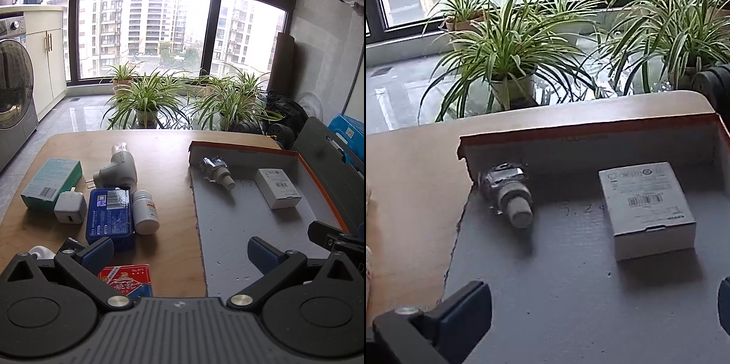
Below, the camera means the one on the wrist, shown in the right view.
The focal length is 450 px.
(1) How wide do my fingers need to spread to hold the white carton at (648, 209)?
a) 5 millimetres
b) 26 millimetres
c) 12 millimetres
d) 56 millimetres
Solution: d
